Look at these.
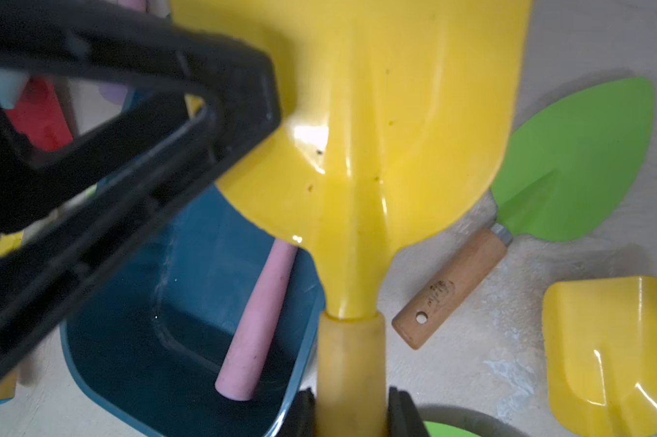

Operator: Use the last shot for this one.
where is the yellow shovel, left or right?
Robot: right
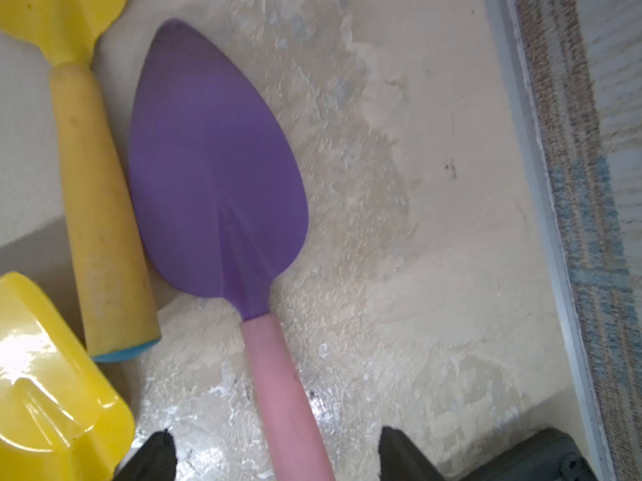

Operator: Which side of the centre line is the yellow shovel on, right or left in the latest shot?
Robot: left
